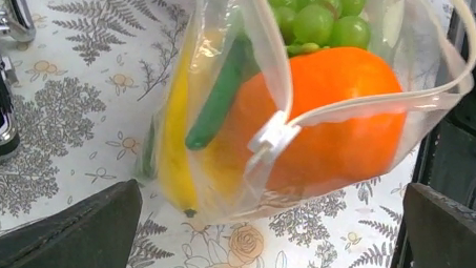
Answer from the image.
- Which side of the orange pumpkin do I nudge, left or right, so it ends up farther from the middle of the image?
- left
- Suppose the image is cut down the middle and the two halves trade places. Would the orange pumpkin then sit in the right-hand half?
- no
